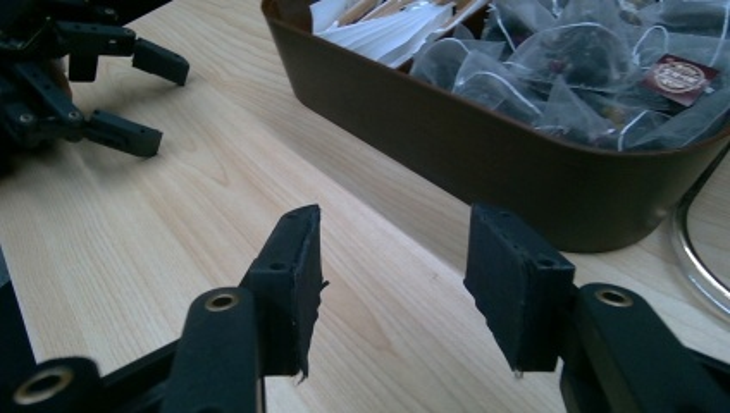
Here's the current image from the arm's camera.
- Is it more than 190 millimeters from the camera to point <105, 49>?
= yep
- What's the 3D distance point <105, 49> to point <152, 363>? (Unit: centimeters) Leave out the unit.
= 29.5
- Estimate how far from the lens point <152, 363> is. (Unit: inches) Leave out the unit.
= 2.5
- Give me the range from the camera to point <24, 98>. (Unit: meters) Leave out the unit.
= 0.226
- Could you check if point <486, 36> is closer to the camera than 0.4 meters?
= yep
